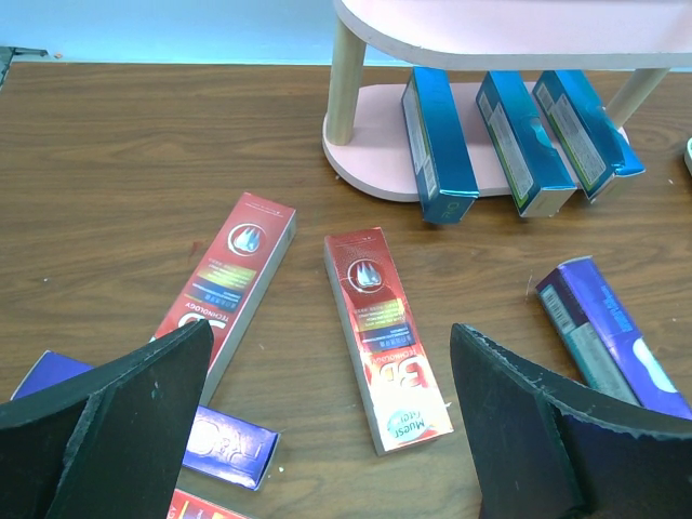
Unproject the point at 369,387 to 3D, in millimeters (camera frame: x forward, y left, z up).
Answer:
(333, -13, -99)

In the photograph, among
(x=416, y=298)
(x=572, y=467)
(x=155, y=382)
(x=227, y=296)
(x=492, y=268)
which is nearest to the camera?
(x=572, y=467)

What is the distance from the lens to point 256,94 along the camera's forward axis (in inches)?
21.46

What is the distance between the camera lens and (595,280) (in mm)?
390

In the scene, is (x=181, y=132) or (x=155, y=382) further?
(x=181, y=132)

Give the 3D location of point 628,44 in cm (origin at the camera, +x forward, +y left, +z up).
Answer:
(34.3, -22.7, 18.0)

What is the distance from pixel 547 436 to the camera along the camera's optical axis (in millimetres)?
77

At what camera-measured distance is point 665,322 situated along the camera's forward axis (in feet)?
1.449

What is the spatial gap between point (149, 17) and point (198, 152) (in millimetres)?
215

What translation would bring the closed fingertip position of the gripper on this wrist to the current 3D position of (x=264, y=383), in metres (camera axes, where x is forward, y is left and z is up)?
(0.216, 0.069, -0.080)

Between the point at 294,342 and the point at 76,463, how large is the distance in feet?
1.027

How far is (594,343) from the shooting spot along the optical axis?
1.190 feet

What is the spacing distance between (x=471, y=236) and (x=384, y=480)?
0.876ft

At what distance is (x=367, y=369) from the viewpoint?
1.115ft

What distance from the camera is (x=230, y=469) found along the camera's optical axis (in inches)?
11.24

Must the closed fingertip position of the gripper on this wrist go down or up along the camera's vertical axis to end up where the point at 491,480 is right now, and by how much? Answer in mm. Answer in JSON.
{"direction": "down", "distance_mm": 31}

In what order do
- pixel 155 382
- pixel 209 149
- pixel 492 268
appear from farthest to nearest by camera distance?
pixel 209 149
pixel 492 268
pixel 155 382

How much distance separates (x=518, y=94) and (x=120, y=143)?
461 millimetres

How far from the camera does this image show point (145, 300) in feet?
1.276

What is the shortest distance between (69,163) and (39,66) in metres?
0.178

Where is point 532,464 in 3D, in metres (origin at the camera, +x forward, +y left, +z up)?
(0.083, -0.036, -0.040)

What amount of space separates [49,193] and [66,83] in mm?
175

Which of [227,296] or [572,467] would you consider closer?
[572,467]

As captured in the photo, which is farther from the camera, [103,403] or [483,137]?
[483,137]

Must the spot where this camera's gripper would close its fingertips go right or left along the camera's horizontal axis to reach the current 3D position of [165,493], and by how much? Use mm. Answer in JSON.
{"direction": "left", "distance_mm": 42}

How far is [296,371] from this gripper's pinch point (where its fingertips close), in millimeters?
239

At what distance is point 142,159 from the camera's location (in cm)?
47.1
